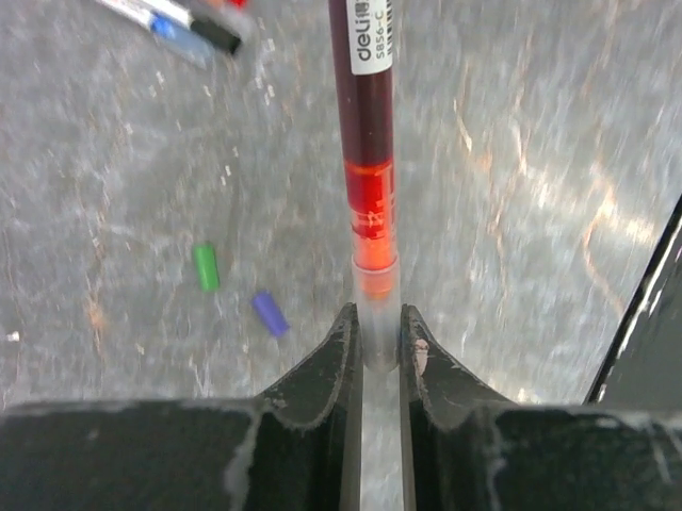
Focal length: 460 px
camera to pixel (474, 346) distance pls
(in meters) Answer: 0.310
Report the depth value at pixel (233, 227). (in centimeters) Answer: 32.2
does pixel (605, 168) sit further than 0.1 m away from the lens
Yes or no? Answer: yes
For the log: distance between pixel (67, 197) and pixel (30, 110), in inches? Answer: 2.5
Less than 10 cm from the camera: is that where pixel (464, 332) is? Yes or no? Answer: no
